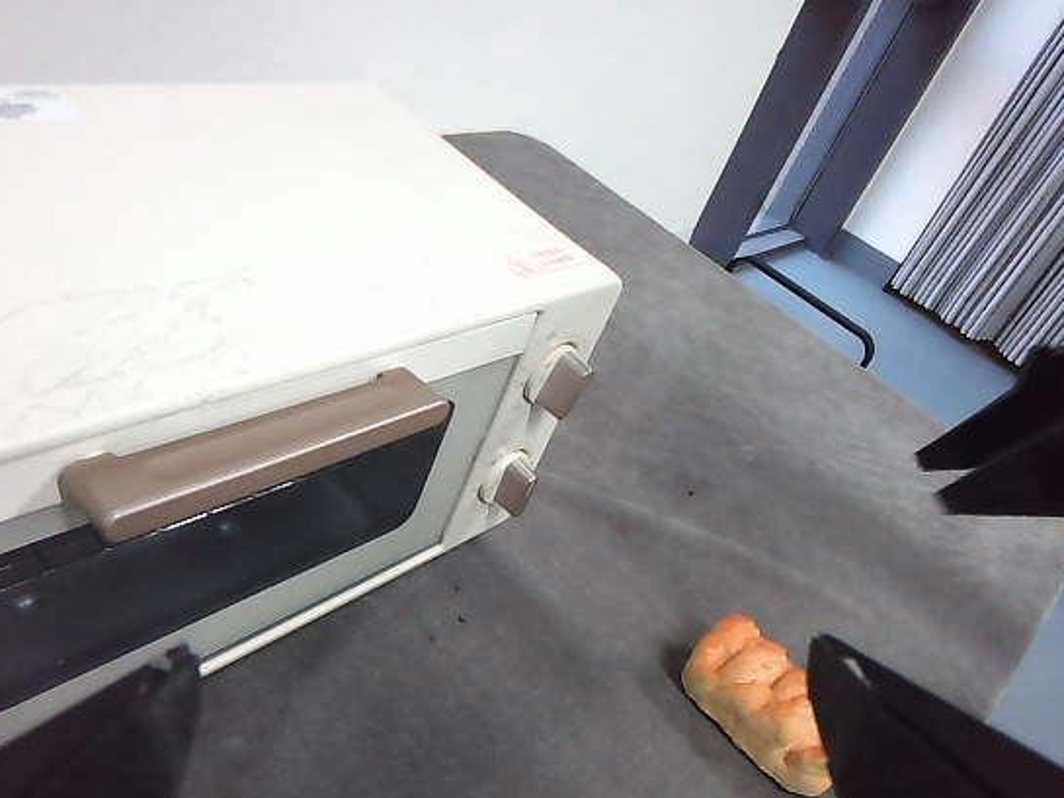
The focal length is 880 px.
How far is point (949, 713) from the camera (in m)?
0.095
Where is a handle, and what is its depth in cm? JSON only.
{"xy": [137, 492], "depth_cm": 25.7}
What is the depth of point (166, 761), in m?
0.113
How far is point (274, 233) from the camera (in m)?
0.361
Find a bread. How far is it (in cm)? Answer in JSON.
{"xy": [740, 678], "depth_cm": 50.4}
